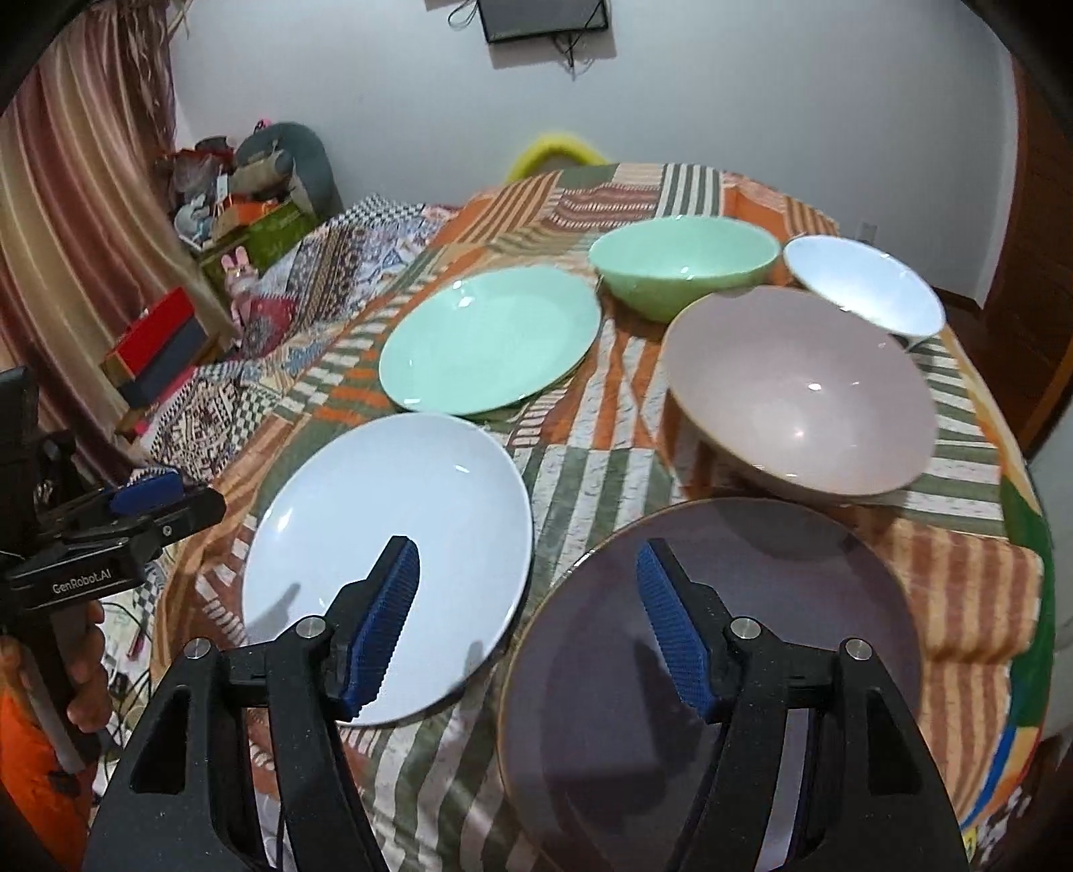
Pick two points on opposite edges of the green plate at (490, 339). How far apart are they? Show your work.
Physical span ≈ 18.1 cm
Opposite edges: (378, 376), (599, 306)
Span in pixels = √((599 - 378)² + (376 - 306)²) = 232 px
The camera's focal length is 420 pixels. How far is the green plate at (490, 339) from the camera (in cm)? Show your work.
Distance from the camera = focal length × physical span / span in pixels = 420 × 18.1 / 232 = 32.8 cm
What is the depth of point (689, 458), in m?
0.204
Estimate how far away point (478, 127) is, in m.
1.147
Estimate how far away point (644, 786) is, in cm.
11.3
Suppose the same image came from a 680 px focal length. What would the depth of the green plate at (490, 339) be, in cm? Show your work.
Distance from the camera = focal length × physical span / span in pixels = 680 × 18.1 / 232 = 53.1 cm
